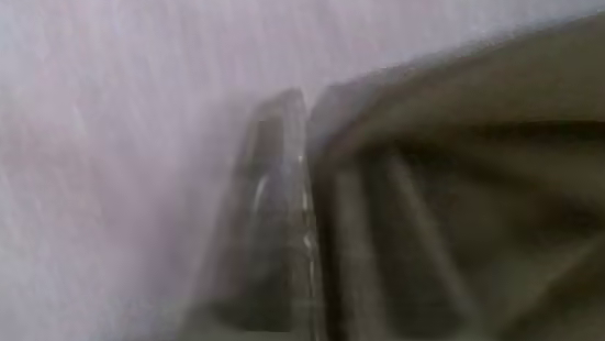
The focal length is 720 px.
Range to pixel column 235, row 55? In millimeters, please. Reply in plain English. The camera is separated from pixel column 235, row 55 by 150 mm.
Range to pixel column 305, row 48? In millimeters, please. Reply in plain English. The camera is separated from pixel column 305, row 48 by 149 mm.
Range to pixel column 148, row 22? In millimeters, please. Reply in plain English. The camera is separated from pixel column 148, row 22 by 153 mm.
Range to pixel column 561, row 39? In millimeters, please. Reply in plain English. The camera is separated from pixel column 561, row 39 by 145 mm.
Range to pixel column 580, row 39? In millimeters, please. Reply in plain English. The camera is separated from pixel column 580, row 39 by 145 mm.
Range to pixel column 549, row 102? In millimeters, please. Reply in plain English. The camera is separated from pixel column 549, row 102 by 142 mm.
